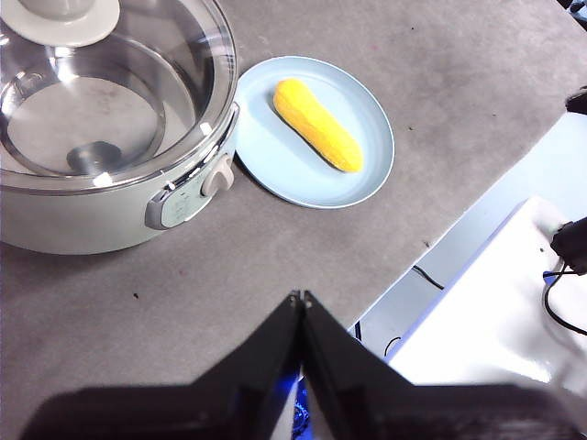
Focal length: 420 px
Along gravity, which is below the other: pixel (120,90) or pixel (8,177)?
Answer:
It's pixel (120,90).
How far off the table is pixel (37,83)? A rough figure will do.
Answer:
It's 47 millimetres up.
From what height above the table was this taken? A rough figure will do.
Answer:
It's 395 millimetres up.
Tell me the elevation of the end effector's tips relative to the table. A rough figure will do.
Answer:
I'd estimate 268 millimetres.
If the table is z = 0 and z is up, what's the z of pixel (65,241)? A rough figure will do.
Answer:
It's 61 millimetres up.
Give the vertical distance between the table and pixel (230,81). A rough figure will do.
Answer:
Its height is 133 millimetres.
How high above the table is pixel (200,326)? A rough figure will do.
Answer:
It's 0 millimetres up.
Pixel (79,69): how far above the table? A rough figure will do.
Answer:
It's 48 millimetres up.
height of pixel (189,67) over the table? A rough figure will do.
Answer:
Its height is 84 millimetres.
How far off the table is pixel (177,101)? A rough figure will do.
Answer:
It's 51 millimetres up.
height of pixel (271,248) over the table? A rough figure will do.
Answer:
It's 0 millimetres up.
